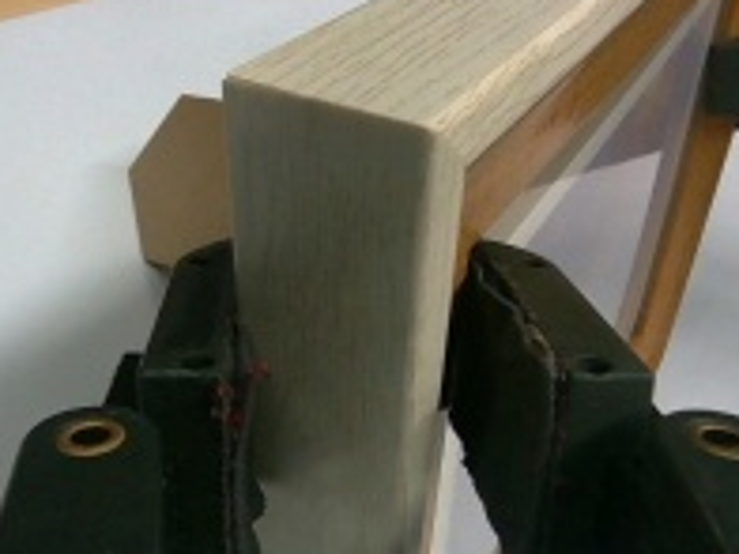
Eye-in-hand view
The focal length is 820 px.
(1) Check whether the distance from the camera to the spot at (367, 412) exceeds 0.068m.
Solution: Yes.
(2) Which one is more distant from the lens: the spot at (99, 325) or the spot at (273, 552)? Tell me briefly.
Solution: That's the spot at (99, 325).
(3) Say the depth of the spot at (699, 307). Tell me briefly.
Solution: Around 0.399m.
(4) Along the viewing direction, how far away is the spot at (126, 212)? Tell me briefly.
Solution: The depth is 0.299m.
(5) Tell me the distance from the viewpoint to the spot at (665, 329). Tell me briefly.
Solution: Somewhere near 0.317m.
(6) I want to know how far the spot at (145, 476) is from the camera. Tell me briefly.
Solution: About 0.065m.
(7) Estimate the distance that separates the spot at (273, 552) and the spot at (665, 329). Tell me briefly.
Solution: Looks like 0.243m.
